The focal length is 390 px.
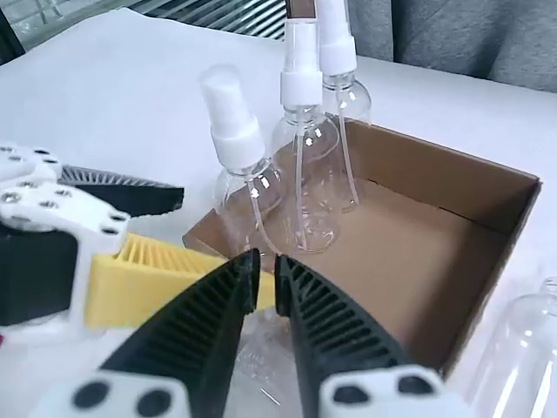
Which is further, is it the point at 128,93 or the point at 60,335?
the point at 128,93

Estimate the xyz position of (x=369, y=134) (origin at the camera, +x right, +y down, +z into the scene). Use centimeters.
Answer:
(6.1, -5.5, 29.0)

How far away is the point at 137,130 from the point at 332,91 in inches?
10.96

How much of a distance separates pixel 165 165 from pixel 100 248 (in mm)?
288

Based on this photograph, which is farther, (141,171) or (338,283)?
(141,171)

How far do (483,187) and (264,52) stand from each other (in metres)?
0.408

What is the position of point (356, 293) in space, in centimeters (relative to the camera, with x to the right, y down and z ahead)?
(4.8, 5.7, 26.9)

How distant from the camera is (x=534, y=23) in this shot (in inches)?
15.07

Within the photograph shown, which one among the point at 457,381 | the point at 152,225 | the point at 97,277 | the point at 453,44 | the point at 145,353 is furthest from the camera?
the point at 453,44

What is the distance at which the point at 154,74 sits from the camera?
0.546m

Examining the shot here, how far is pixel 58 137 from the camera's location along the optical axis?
1.458 feet

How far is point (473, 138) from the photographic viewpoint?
0.385 meters

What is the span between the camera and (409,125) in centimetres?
41.1

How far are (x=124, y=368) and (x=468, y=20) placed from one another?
482mm

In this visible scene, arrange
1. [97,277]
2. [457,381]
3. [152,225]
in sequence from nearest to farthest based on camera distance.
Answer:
[97,277], [457,381], [152,225]

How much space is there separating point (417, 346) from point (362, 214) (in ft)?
0.368

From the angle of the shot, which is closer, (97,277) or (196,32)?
(97,277)

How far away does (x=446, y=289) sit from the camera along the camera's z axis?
0.265 m

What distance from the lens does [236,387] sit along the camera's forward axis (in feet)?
0.755

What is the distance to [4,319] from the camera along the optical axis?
11.3 cm

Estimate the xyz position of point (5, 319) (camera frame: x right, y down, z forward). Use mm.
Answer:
(-81, 32, 113)

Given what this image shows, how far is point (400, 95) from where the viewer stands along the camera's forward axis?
17.91 inches

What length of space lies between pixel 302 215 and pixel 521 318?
0.154 metres
